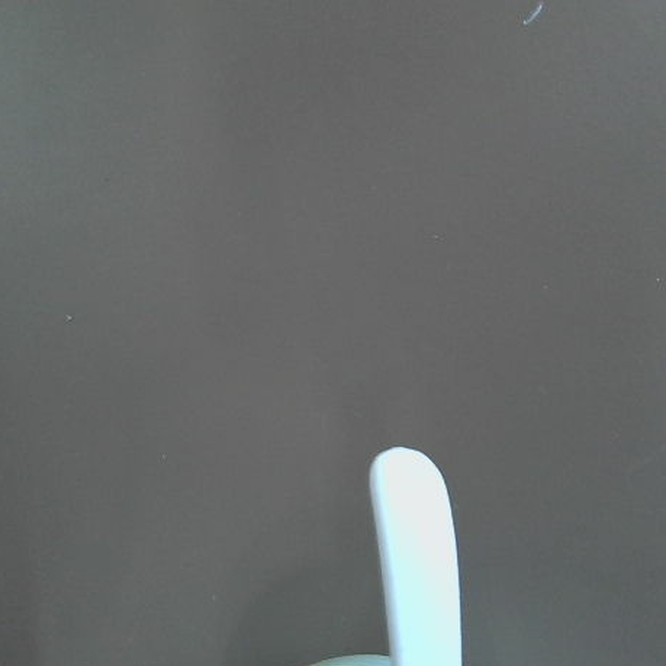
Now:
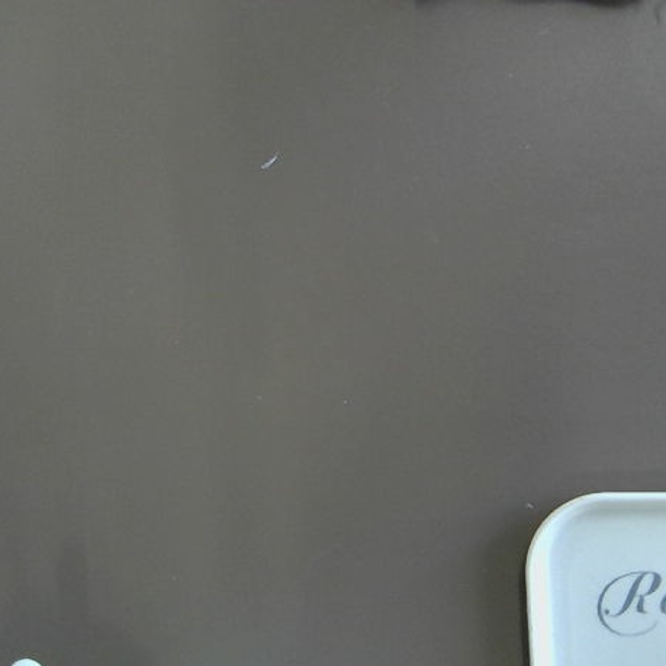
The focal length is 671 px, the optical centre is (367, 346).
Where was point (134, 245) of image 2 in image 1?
[377, 133]
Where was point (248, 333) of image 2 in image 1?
[527, 212]
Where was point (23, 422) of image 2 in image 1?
[262, 346]
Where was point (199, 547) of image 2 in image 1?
[486, 466]
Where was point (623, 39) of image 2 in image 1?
out of view
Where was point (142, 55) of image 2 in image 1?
out of view
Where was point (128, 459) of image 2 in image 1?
[389, 373]
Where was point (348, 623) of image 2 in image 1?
out of view
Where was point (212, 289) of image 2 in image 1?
[477, 168]
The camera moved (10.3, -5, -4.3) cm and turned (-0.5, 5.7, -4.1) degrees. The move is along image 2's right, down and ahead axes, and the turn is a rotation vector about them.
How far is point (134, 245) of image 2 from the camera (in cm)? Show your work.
In image 1: (377, 133)
Lens distortion: small
With the camera's turn undone = (377, 133) rotated by (0.5, -5.7, 4.1) degrees = (326, 125)
Shift in x = 326 - 134 = 192 px
Pixels from centre = 326 - 367 = -41 px
Depth = (focal length × move right - pixels from centre × move ahead) / shift = (671 × 10.3 - (-41) × (-4.3)) / 192 = (6911.3 - 176.3) / 192 = 6735 / 192 = 35.1 cm
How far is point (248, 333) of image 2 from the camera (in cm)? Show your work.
In image 1: (527, 212)
Lens distortion: small
With the camera's turn undone = (527, 212) rotated by (0.5, -5.7, 4.1) degrees = (467, 218)
Shift in x = 467 - 248 = 219 px
Pixels from centre = 467 - 367 = 100 px
Depth = (focal length × move right - pixels from centre × move ahead) / shift = (671 × 10.3 - 100 × (-4.3)) / 219 = (6911.3 - (-430)) / 219 = 7341.3 / 219 = 33.5 cm
